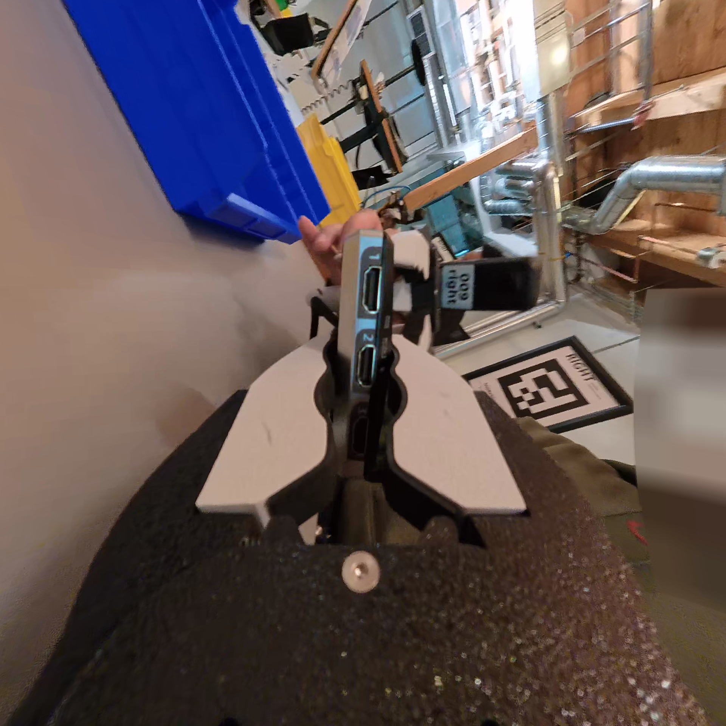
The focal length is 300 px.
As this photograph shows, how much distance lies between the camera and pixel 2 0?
0.19m

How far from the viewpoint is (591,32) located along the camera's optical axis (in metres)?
2.85

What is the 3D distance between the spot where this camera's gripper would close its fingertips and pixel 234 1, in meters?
0.53

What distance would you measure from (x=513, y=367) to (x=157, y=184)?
82.9cm

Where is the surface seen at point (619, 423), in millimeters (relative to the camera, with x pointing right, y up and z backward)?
(2105, -498, -2499)

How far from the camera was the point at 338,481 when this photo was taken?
40.3 centimetres

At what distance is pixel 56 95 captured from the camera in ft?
0.66

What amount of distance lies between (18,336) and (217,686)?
17.0cm

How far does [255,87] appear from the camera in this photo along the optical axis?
0.40 meters

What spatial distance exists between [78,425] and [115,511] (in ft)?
0.14

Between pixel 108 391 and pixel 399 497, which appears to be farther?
pixel 108 391

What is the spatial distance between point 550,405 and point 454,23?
20.460 feet

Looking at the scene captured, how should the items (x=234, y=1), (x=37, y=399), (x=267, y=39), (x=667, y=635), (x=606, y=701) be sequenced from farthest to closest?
1. (x=267, y=39)
2. (x=234, y=1)
3. (x=667, y=635)
4. (x=37, y=399)
5. (x=606, y=701)

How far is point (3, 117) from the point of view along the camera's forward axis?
16.3cm

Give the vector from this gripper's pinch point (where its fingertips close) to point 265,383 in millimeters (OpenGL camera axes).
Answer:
(-30, -17, 47)

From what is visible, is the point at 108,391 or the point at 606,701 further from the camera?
the point at 108,391

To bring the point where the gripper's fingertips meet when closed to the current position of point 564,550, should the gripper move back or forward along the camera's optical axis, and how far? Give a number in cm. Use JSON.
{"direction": "back", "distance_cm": 8.8}

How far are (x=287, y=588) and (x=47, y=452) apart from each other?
143 mm

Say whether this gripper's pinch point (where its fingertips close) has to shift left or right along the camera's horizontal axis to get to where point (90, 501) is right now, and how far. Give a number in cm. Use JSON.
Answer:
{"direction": "left", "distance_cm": 11.9}

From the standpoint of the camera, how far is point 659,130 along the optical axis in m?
2.74

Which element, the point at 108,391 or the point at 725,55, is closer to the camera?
the point at 108,391

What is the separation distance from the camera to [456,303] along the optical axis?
0.944 feet

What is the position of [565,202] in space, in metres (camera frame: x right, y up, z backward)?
(2.112, 1.674, -3.177)

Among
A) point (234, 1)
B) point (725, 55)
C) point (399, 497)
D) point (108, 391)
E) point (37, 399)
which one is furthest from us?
point (725, 55)

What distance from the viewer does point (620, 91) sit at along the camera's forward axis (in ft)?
9.74

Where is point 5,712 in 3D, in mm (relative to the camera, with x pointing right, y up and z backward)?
(-110, -107, -93)

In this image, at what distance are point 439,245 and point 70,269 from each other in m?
1.87
